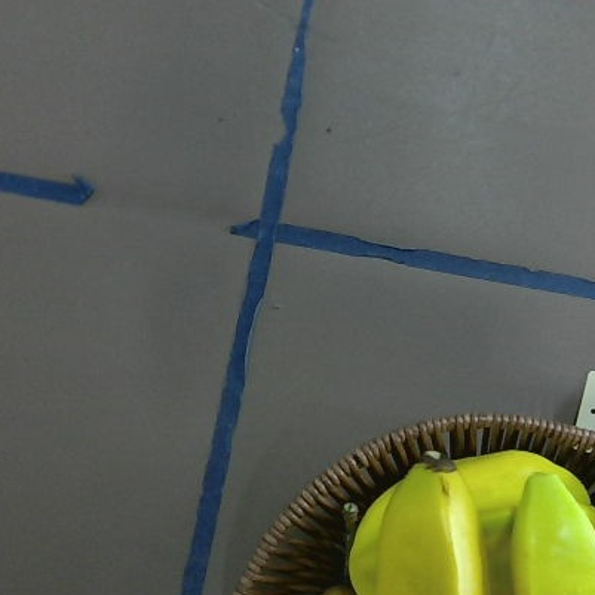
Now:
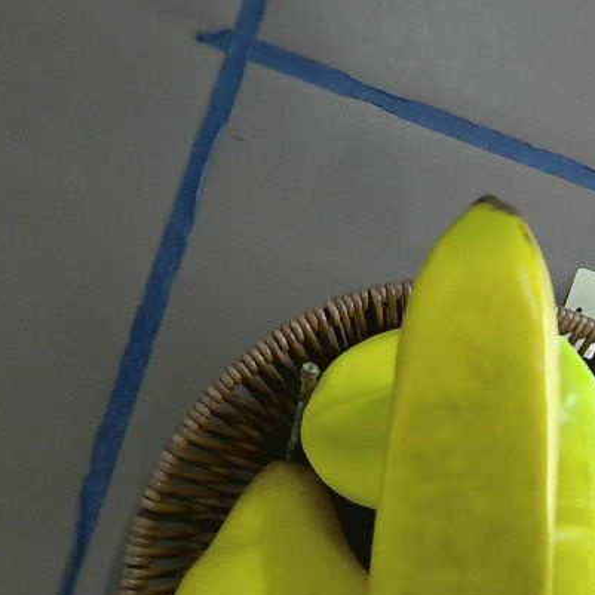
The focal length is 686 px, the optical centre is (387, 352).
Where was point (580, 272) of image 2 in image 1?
[592, 374]
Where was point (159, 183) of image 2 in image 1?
[214, 355]
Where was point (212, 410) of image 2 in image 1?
[271, 552]
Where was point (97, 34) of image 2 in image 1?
[153, 243]
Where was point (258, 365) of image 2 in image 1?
[304, 510]
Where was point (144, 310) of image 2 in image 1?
[213, 463]
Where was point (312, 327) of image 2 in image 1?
[345, 472]
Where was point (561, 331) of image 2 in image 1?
[565, 447]
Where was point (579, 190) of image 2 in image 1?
[579, 302]
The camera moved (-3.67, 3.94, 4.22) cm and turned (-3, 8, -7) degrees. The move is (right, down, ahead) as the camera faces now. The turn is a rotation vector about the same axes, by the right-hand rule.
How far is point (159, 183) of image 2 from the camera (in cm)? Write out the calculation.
Same point in image 1: (214, 355)
Lens distortion: small
Without the rotation = (214, 355) rotated by (3, -8, 7) degrees = (111, 290)
Shift in y = 290 - 183 = 107 px
Pixels from centre = 290 - 352 = -62 px
Depth = (focal length × move down - pixels from centre × move ahead) / shift = (686 × 3.94 - (-62) × 4.22) / 107 = (2702.84 - (-261.64)) / 107 = 2964.48 / 107 = 27.7 cm
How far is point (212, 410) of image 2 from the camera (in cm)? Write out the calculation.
Same point in image 1: (271, 552)
Lens distortion: small
Without the rotation = (271, 552) rotated by (3, -8, 7) degrees = (150, 498)
Shift in y = 498 - 410 = 88 px
Pixels from centre = 498 - 352 = 146 px
Depth = (focal length × move down - pixels from centre × move ahead) / shift = (686 × 3.94 - 146 × 4.22) / 88 = (2702.84 - 616.12) / 88 = 2086.72 / 88 = 23.7 cm
